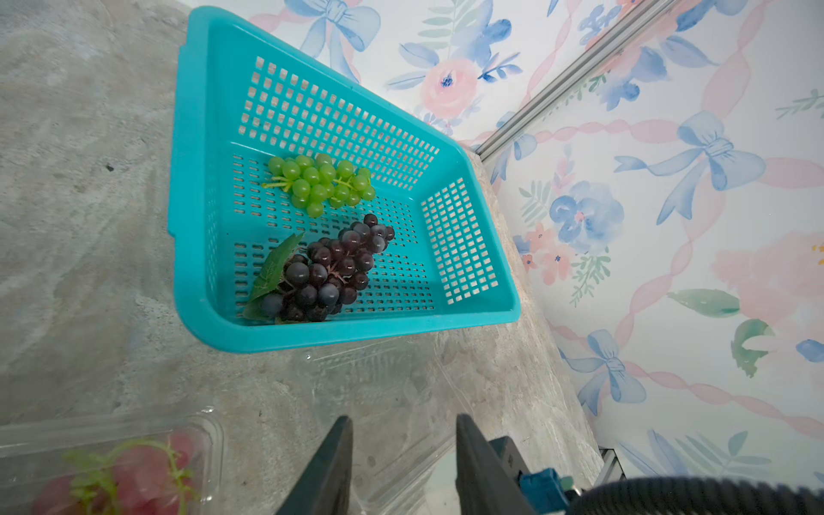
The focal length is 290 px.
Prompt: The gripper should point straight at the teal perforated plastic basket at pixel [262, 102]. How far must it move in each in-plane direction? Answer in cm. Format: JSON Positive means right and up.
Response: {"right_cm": -14.5, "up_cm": 9.2}

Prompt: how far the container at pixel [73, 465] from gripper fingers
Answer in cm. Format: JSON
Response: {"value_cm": 21.4}

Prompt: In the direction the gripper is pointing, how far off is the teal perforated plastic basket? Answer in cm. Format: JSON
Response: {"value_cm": 26.4}

